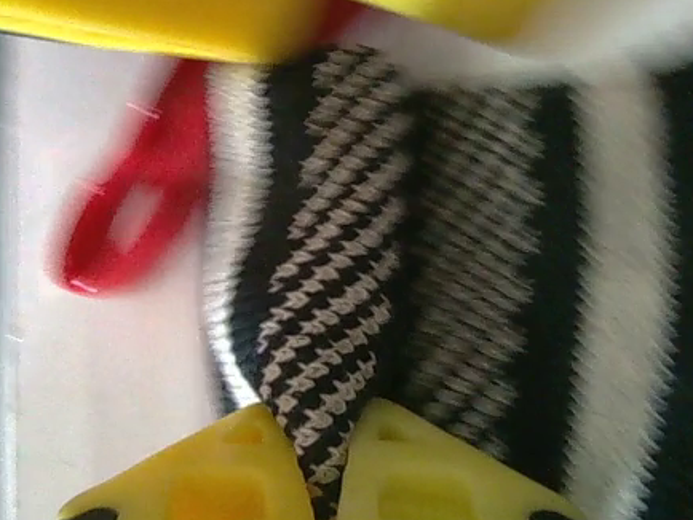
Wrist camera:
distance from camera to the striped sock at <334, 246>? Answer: 8.6 centimeters
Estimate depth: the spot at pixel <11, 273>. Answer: 18.1 centimeters
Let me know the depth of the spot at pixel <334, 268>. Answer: 8.5 centimeters
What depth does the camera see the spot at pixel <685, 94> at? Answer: 9.6 centimeters
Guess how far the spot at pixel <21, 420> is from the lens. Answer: 17.1 centimeters
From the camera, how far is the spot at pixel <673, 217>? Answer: 9.6 centimeters
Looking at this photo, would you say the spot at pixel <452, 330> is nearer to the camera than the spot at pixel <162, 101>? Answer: Yes
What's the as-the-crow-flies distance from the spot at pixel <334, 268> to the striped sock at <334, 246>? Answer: 0.3 centimeters
